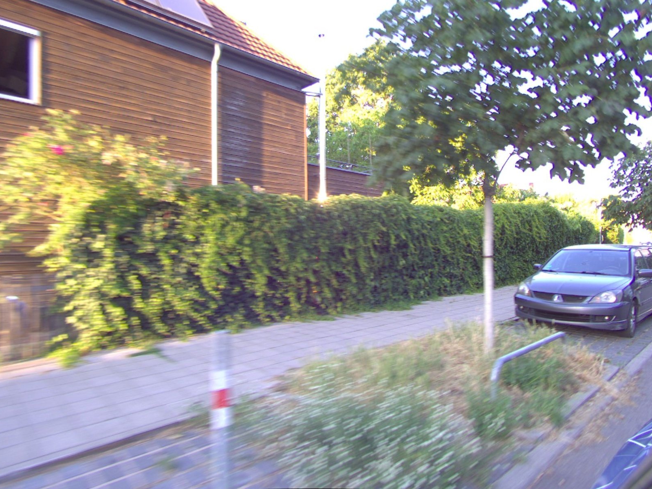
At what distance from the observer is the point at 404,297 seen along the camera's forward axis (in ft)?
30.9

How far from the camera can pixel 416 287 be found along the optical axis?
9965 mm

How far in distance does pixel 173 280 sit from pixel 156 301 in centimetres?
41

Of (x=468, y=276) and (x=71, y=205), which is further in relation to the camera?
(x=468, y=276)

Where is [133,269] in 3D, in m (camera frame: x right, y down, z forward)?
(-2.76, 0.34, 5.73)

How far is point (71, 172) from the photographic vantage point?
5331mm

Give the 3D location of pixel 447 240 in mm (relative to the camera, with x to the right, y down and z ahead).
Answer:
(3199, -96, 10775)

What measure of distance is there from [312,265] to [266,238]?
1209 mm

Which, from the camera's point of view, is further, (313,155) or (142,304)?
(313,155)

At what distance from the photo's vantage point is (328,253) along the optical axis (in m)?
7.80

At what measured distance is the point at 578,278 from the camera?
6.68 meters

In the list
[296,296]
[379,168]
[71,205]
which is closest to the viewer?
[379,168]

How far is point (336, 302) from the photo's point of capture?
828cm

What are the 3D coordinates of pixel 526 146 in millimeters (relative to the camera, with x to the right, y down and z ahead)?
(2219, -1041, 4532)

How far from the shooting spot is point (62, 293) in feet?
16.9

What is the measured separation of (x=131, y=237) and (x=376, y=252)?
195 inches

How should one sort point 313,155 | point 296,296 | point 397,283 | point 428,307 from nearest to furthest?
1. point 296,296
2. point 428,307
3. point 397,283
4. point 313,155

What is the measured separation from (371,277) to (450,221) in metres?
3.29

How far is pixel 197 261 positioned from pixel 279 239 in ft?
4.88

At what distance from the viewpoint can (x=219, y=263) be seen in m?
6.23

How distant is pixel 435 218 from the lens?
1040cm

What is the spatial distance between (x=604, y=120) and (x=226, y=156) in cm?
775
